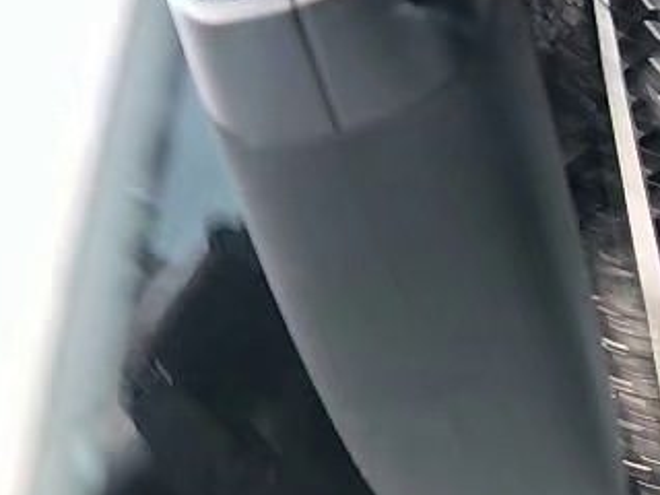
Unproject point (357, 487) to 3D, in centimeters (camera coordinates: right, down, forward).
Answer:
(0.9, 7.7, 21.4)

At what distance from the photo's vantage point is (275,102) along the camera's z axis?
2.20 inches

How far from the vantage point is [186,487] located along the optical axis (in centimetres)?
20.1

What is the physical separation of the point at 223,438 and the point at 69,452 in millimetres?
44

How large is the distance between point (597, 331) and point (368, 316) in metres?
0.03

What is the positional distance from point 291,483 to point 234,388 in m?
0.04

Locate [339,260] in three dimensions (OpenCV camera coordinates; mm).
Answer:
(1, 1, 65)

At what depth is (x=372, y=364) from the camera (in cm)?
7.5

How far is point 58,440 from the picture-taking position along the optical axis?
18.5 cm

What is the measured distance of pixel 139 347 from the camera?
19.9cm

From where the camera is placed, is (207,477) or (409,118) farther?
(207,477)

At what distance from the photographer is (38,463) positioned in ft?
0.60

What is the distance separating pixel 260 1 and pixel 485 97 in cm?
2.2

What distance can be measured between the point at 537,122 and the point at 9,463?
0.18 metres

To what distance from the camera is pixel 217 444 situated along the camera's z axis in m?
0.20

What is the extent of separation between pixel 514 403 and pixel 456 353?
0.01 m

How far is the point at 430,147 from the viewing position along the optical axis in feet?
0.19

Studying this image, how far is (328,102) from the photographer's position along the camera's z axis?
0.06 m

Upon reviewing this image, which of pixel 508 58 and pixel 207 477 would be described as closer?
pixel 508 58

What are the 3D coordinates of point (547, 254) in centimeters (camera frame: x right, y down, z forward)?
(2.3, 0.1, 6.7)
